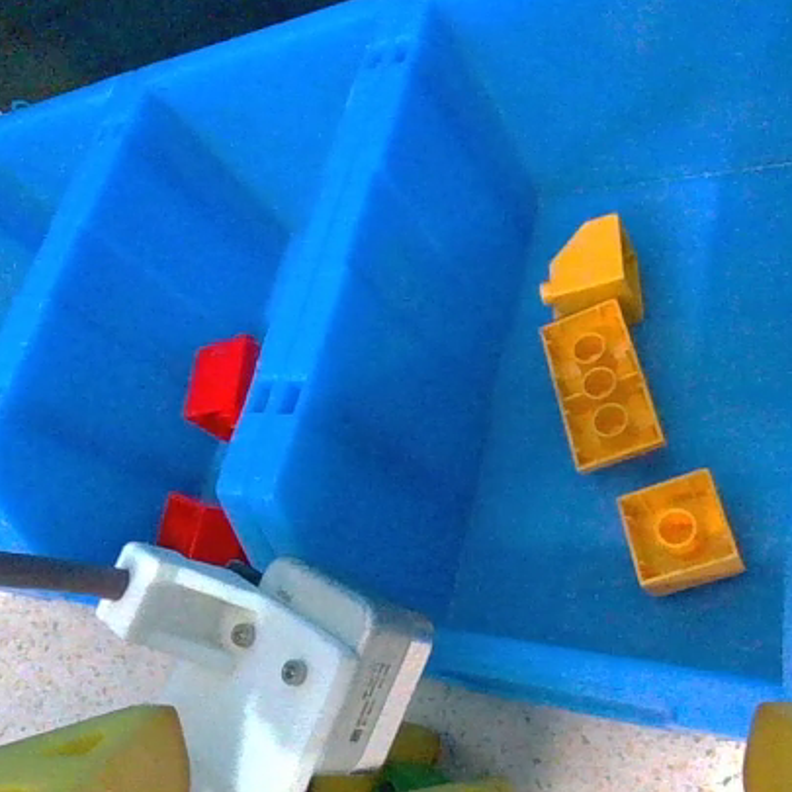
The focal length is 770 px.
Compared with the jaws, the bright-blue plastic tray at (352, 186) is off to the left.
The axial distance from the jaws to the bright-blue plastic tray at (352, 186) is 19.3 cm.
